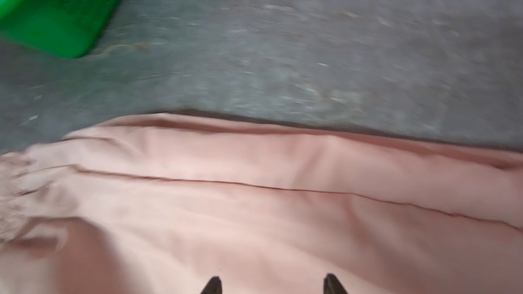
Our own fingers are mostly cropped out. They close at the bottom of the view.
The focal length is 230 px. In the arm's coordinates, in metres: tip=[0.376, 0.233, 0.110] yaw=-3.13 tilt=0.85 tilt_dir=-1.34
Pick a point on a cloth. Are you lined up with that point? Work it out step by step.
Cloth: pixel (300, 216)
Spot straight below the gripper: (294, 273)
Error right in the picture ~ 0.008 m
Error up in the picture ~ 0.037 m
Picture right, in the arm's axes = (cos(yaw), sin(yaw)) = (cos(-3.13), sin(-3.13)) = (-1.000, -0.012)
Picture up, in the arm's axes = (-sin(yaw), cos(yaw)) = (0.012, -1.000)
Move = error right * picture right + error up * picture up = 0.008 * (-1.000, -0.012) + 0.037 * (0.012, -1.000) = (-0.008, -0.037) m
New position = tip + move = (0.376, 0.233) + (-0.008, -0.037) = (0.368, 0.196) m
Distance to move = sqrt((-0.008)**2 + (-0.037)**2) = 0.038 m
Lined up (within 0.02 m)? 0.038 >= 0.02, so no
